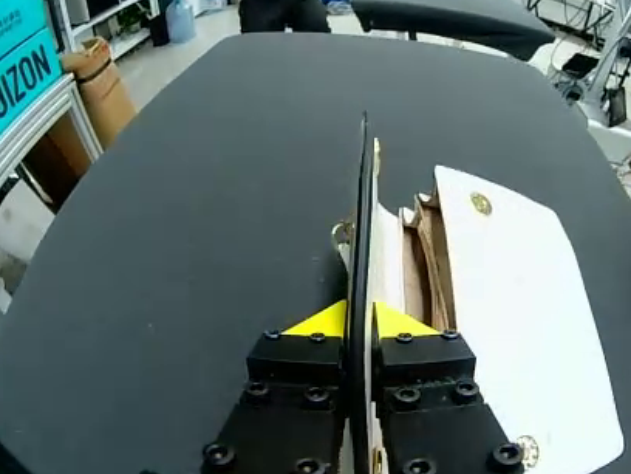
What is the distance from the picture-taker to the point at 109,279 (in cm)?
25.4

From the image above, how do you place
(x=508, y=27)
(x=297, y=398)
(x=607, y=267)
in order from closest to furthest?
(x=297, y=398) → (x=607, y=267) → (x=508, y=27)

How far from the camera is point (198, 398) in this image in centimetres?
19.8

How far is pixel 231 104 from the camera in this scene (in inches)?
16.22

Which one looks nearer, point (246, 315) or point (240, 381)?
point (240, 381)

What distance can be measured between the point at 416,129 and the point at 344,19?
3.308m

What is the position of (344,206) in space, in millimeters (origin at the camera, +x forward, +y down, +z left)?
(293, -27, -26)

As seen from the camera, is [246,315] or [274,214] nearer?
[246,315]

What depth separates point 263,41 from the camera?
566 mm

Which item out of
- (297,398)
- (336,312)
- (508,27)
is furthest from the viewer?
(508,27)

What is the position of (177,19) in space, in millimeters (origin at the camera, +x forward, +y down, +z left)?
(2630, -2141, 1539)

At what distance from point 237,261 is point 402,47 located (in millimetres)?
509

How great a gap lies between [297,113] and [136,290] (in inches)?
10.90

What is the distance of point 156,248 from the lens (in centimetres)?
27.5

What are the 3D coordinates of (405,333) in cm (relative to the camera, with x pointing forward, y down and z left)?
(9.3, 3.0, -2.6)

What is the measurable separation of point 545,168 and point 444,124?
0.139 m

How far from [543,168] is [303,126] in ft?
0.968

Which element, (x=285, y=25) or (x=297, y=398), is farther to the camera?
(x=285, y=25)

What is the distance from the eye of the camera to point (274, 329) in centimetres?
22.9

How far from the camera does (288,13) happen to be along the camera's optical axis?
1210 mm

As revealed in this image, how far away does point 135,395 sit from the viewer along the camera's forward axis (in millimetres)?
195

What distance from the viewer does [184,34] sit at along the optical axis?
9.133 feet
